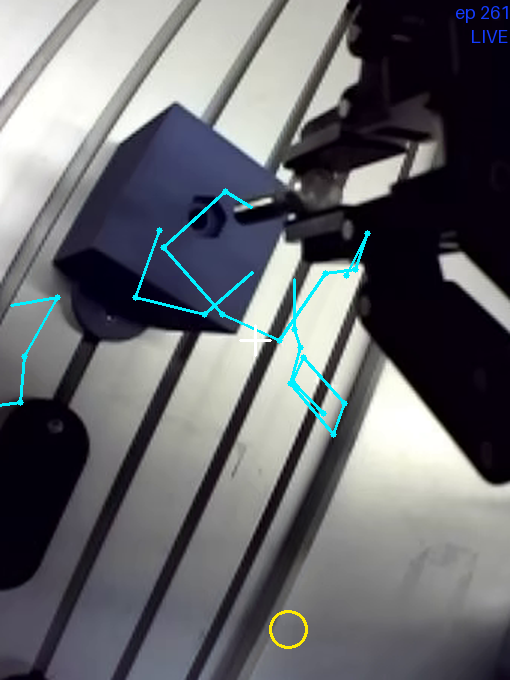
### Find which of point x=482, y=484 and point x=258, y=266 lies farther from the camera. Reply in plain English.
I'd go with point x=482, y=484.

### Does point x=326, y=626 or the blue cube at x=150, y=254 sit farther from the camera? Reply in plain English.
point x=326, y=626

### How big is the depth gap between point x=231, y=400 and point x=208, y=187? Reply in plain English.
Around 93 mm deeper.

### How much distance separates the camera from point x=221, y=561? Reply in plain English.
About 332 mm from the camera.

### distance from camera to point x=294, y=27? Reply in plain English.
It's roughly 349 mm from the lens.

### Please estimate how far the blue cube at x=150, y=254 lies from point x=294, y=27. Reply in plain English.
Close to 225 mm.

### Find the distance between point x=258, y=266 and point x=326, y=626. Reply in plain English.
I'd say 260 mm.

